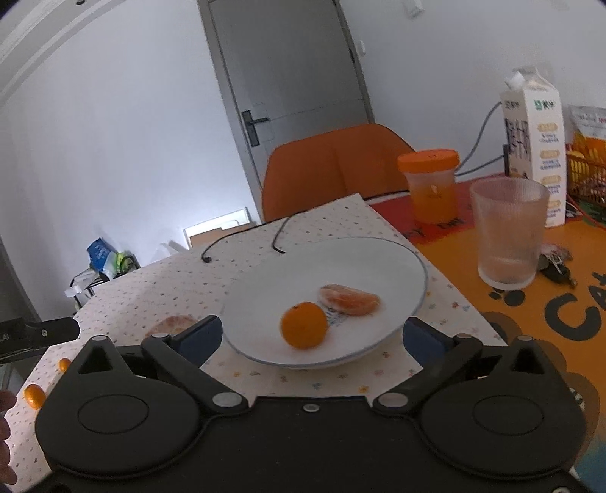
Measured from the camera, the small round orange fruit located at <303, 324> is 24 centimetres away.
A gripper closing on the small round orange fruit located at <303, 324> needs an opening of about 4 centimetres.
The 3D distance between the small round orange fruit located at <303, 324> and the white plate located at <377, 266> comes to 12 centimetres.
